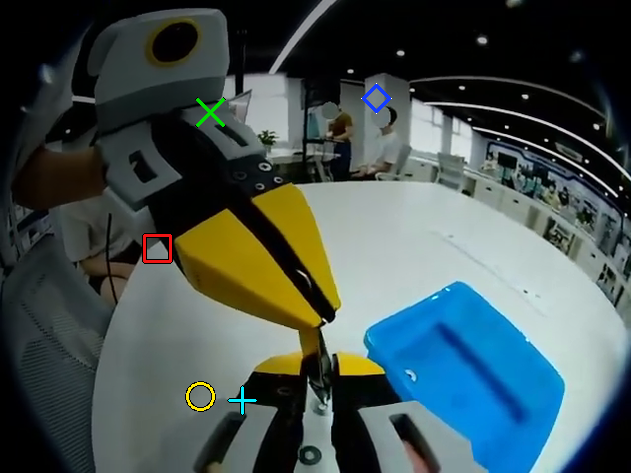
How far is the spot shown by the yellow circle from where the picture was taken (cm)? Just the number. 11.5
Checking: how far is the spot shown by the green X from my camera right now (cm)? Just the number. 8.4
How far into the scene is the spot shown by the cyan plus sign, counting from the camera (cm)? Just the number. 5.7
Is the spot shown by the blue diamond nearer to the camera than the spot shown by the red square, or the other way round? spot shown by the red square
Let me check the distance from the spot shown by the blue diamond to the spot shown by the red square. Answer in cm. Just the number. 414.0
